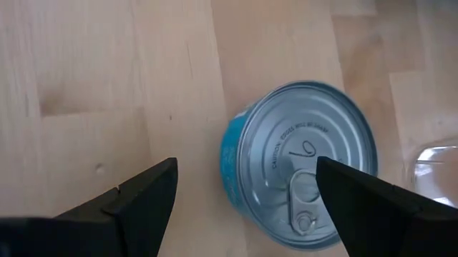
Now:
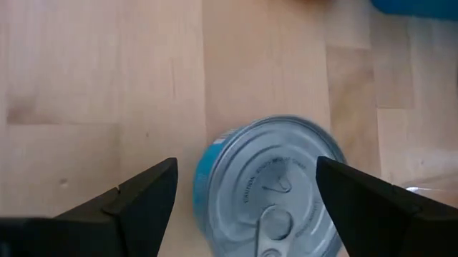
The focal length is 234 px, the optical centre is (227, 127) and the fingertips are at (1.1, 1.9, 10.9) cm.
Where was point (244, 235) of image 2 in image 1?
[277, 200]
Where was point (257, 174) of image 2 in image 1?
[282, 141]
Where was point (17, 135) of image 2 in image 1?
[51, 125]
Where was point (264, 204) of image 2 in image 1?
[292, 169]
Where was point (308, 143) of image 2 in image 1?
[327, 107]
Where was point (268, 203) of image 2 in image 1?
[295, 168]
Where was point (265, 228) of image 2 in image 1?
[296, 191]
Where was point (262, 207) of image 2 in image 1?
[290, 171]
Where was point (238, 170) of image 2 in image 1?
[263, 139]
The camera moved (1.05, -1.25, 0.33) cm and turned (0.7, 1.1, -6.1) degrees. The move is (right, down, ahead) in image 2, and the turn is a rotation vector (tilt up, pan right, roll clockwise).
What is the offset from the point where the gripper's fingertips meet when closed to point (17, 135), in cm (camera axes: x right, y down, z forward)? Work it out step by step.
Same point in image 1: (51, 125)
Lens distortion: small
With the camera's turn undone = (51, 125) rotated by (-0.7, -1.1, 6.1) degrees = (45, 109)
Disparity in x = 45 - 17 = 28 px
Pixels from centre = 45 - 227 = -182 px
Depth = (focal length * move right - pixels from centre * move ahead) / disparity = (234 * 1.05 - (-182) * 0.33) / 28 = (245.7 - (-60.06)) / 28 = 305.76 / 28 = 10.9 cm
Right of the camera = (x - centre x) * depth / focal length = (17 - 227) * 10.9 / 234 = -9.8 cm
Down from the camera = (y - centre y) * depth / focal length = (135 - 127) * 10.9 / 234 = 0.4 cm
From the fingertips = (right, down, depth) - fingertips = (-9.8, 0.4, 10.9) - (1.1, 1.9, 10.9) = (-10.9, -1.5, 0.0) cm
Between the fingers? no
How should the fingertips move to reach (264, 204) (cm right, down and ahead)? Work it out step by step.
Same point in image 1: (292, 169)
Lens distortion: small
With the camera's turn undone = (292, 169) rotated by (-0.7, -1.1, 6.1) degrees = (282, 178)
Disparity in y = 178 - 204 = -26 px
Pixels from centre = 178 - 127 = 51 px
Depth = (focal length * move down - pixels from centre * move ahead) / disparity = (234 * (-1.25) - 51 * 0.33) / (-26) = (-292.5 - 16.83) / (-26) = -309.33 / (-26) = 11.9 cm
Right of the camera = (x - centre x) * depth / focal length = (264 - 227) * 11.9 / 234 = 1.9 cm
Down from the camera = (y - centre y) * depth / focal length = (204 - 127) * 11.9 / 234 = 3.9 cm
From the fingertips = (right, down, depth) - fingertips = (1.9, 3.9, 11.9) - (1.1, 1.9, 10.9) = (0.8, 2.0, 1.0) cm
Between the fingers? no
